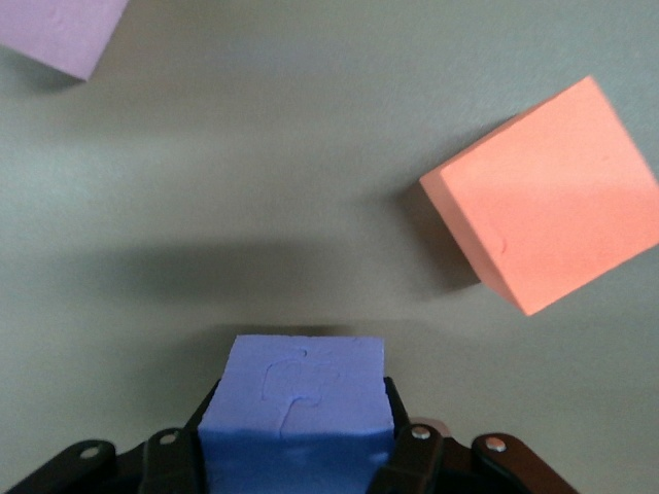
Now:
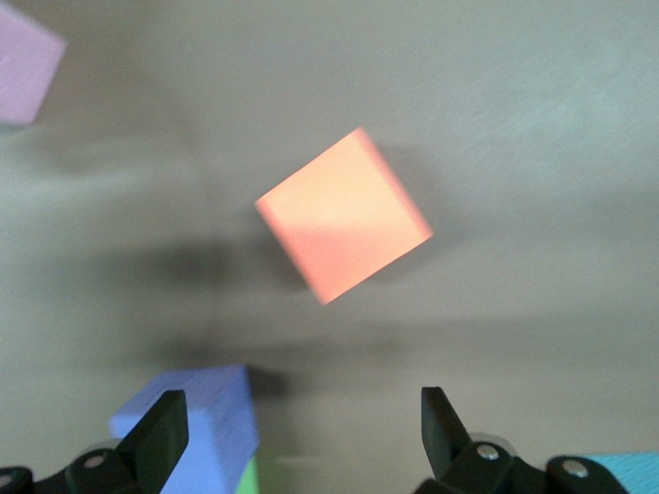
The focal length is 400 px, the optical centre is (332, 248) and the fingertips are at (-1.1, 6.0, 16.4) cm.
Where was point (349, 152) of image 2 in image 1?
[576, 109]
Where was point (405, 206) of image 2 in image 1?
[652, 183]
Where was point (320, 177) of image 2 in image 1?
[530, 143]
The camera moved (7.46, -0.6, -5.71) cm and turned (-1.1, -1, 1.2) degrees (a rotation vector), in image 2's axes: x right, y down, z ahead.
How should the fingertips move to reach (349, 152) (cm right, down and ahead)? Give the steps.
Same point in image 1: (576, 109)
Lens distortion: small
Corrected for the turn = (576, 109) rotated by (1.1, 1, -1.2) degrees = (584, 94)
Shift in x = 584 − 349 = 235 px
Pixels from centre = 584 − 332 = 252 px
Depth = (focal length × move right − pixels from centre × move ahead) / shift = (400 × 7.46 − 252 × (-5.71)) / 235 = (2984 − (-1438.92)) / 235 = 4422.92 / 235 = 18.8 cm
Right of the camera = (x − centre x) × depth / focal length = (349 − 332) × 18.8 / 400 = 0.8 cm
Down from the camera = (y − centre y) × depth / focal length = (152 − 248) × 18.8 / 400 = -4.5 cm
From the fingertips = (right, down, depth) − fingertips = (0.8, -4.5, 18.8) − (-1.1, 6.0, 16.4) = (1.9, -10.5, 2.4) cm
Would closing now pinch that exact spot? no
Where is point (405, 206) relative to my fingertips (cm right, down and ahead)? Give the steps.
Same point in image 1: (652, 183)
Lens distortion: small
Corrected for the turn = (652, 183) rotated by (1.1, 1, -1.2) degrees = (663, 167)
Shift in x = 663 − 405 = 258 px
Pixels from centre = 663 − 332 = 331 px
Depth = (focal length × move right − pixels from centre × move ahead) / shift = (400 × 7.46 − 331 × (-5.71)) / 258 = (2984 − (-1890.01)) / 258 = 4874.01 / 258 = 18.9 cm
Right of the camera = (x − centre x) × depth / focal length = (405 − 332) × 18.9 / 400 = 3.4 cm
Down from the camera = (y − centre y) × depth / focal length = (206 − 248) × 18.9 / 400 = -2.0 cm
From the fingertips = (right, down, depth) − fingertips = (3.4, -2.0, 18.9) − (-1.1, 6.0, 16.4) = (4.5, -8.0, 2.5) cm
Would closing now pinch that exact spot? no
